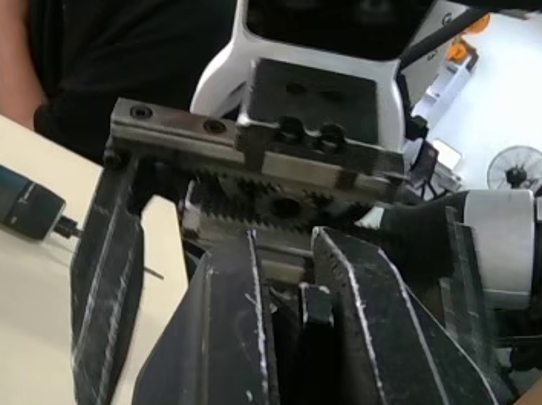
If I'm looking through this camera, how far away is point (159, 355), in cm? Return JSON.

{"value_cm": 6.7}

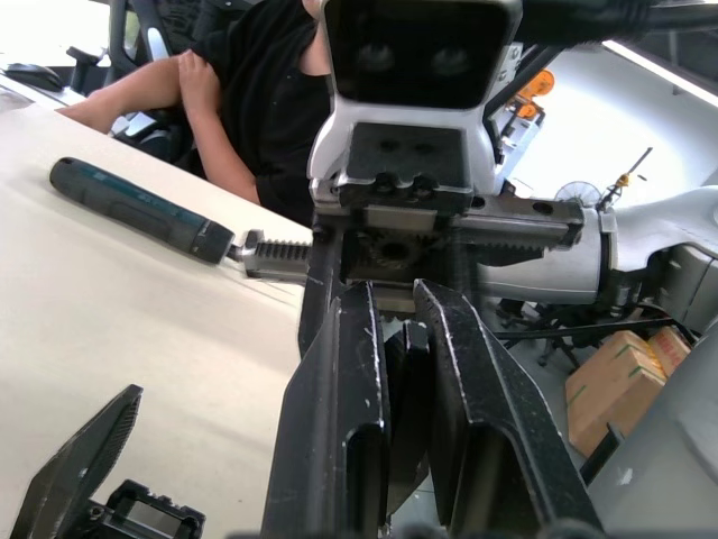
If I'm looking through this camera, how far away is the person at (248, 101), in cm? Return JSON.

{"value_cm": 88.1}

